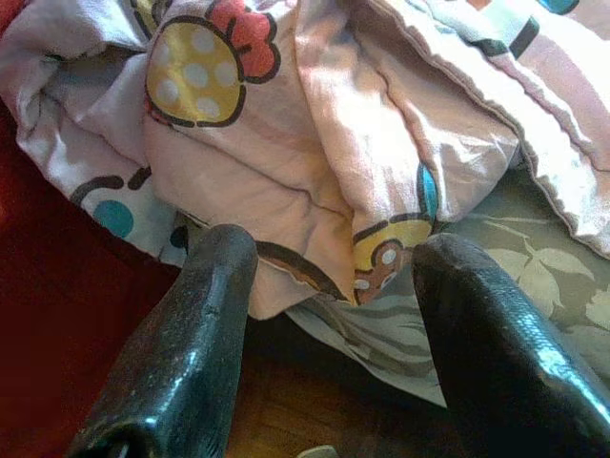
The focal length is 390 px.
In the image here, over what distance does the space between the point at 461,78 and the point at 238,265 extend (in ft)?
0.626

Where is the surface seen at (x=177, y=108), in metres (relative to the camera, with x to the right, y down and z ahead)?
(-0.075, -0.070, 0.223)

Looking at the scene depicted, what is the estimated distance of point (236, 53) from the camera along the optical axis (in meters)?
0.219

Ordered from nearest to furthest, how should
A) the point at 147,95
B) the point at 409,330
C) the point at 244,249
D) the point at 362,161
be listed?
1. the point at 244,249
2. the point at 362,161
3. the point at 147,95
4. the point at 409,330

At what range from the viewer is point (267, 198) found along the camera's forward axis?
8.97 inches

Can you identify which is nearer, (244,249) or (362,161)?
(244,249)

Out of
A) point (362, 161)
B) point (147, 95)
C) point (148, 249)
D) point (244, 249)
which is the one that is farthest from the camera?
point (148, 249)

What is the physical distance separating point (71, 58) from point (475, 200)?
0.271m

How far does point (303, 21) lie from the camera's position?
0.208 m

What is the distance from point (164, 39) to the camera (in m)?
0.225

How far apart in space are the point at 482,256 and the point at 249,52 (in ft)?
0.608

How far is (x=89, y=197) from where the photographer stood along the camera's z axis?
0.779 feet

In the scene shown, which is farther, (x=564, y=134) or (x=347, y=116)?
(x=564, y=134)

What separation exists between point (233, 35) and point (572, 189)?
23.1 centimetres

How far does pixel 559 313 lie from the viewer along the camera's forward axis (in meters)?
0.262

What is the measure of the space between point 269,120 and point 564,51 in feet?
0.713

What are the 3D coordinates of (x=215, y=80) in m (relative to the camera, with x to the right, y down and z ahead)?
(-0.053, -0.086, 0.223)

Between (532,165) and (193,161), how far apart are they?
204mm

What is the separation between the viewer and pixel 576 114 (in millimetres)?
258

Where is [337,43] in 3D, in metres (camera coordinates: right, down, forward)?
(0.018, -0.103, 0.213)

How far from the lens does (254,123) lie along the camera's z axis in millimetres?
223

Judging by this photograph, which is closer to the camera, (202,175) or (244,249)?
(244,249)

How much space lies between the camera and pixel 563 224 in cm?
25.5
